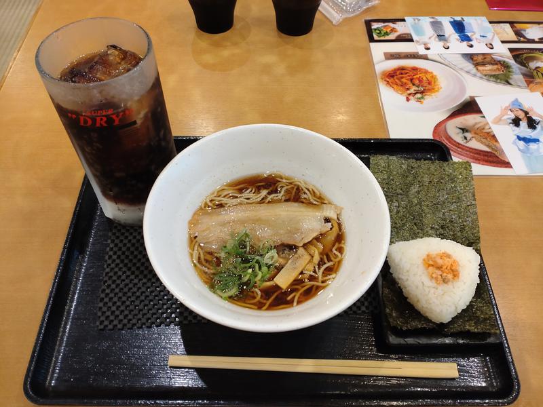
Input: What's the depth to the spot at 513,165? Round it. Reply in plain English.
Output: The spot at 513,165 appears at a camera distance of 50 centimeters.
Input: What's the as-the-crow-flies distance from the white rice ball at 425,285 to the spot at 220,238? Round it. Reply in plain English.
Output: The spot at 220,238 lies at a distance from the white rice ball at 425,285 of about 15 centimeters.
Input: What is the Euclidean distance between the seaweed wrapper at 432,218 and the tall glass of iced cola at 109,109? Round it. Reply in plain English.
Output: The straight-line distance between the seaweed wrapper at 432,218 and the tall glass of iced cola at 109,109 is 26 centimeters.
Input: Roughly how far is the spot at 513,165 from the disposable chopsticks at 320,365 in the actual scene? Round it. Reply in plain English.
Output: The 3D distance between the spot at 513,165 and the disposable chopsticks at 320,365 comes to 28 centimeters.
Input: Which is at a greater distance from the camera, the spot at 491,330 or the seaweed wrapper? Reply in plain English.
Output: Between the spot at 491,330 and the seaweed wrapper, the more distant from the lens is the seaweed wrapper.
